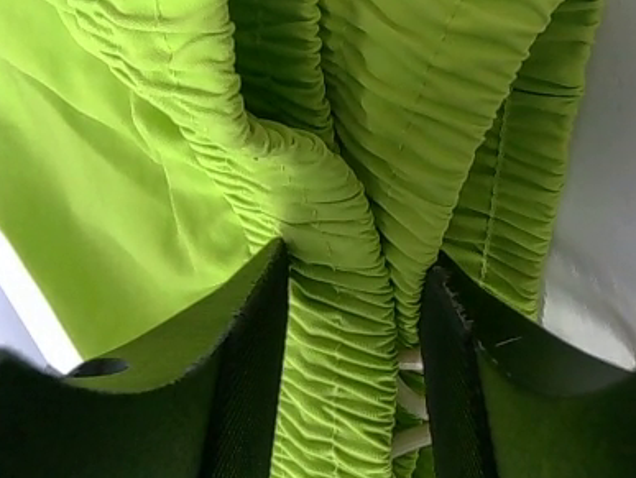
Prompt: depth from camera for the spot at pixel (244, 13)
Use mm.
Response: Roughly 135 mm

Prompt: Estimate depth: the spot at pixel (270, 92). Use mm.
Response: Roughly 139 mm

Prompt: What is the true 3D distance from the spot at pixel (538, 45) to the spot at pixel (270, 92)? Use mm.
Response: Roughly 58 mm

